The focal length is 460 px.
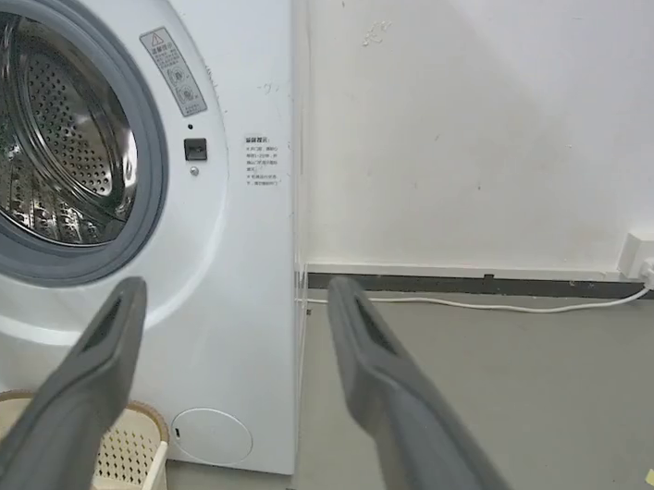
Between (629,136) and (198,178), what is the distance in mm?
870

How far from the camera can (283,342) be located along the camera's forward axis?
51.2 centimetres

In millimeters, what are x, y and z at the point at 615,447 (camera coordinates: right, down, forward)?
(422, 302, 753)

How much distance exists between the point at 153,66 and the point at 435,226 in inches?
30.05

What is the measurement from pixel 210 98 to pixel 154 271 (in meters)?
0.204

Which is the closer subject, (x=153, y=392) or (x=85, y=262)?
(x=85, y=262)

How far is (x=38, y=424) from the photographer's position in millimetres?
63

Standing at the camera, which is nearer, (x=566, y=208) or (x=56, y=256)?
(x=56, y=256)

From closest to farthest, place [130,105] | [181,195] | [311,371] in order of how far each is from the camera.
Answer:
[130,105] → [181,195] → [311,371]

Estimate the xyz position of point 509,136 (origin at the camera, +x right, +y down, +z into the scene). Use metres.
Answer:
(0.339, -0.207, 0.970)

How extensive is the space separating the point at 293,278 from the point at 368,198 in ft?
1.875

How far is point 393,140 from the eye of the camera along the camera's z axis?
965 millimetres

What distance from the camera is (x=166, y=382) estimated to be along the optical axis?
0.546m

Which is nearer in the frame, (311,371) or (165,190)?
(165,190)

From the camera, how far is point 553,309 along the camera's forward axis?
107.9 cm

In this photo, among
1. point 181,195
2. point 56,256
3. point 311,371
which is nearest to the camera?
point 181,195

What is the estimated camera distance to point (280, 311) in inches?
19.43

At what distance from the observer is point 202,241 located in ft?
1.563

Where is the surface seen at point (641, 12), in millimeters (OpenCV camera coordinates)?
(518, -389, 880)

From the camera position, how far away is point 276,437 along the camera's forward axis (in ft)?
1.929

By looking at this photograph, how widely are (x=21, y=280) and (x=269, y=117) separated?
0.380m

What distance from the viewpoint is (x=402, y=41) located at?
2.906 feet

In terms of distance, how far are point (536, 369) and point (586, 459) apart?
0.648ft
